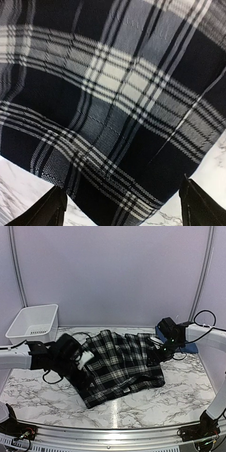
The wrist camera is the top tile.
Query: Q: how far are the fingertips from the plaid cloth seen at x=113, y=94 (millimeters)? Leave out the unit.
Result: 75
